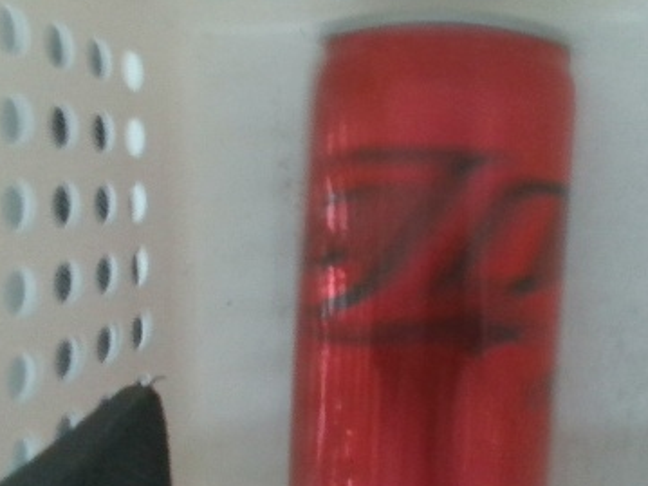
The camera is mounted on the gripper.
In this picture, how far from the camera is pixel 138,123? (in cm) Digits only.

18.8

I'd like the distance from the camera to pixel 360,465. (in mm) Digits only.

174

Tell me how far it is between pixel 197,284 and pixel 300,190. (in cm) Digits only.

3.5

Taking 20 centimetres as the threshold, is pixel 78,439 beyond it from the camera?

No

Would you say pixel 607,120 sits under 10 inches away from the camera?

Yes

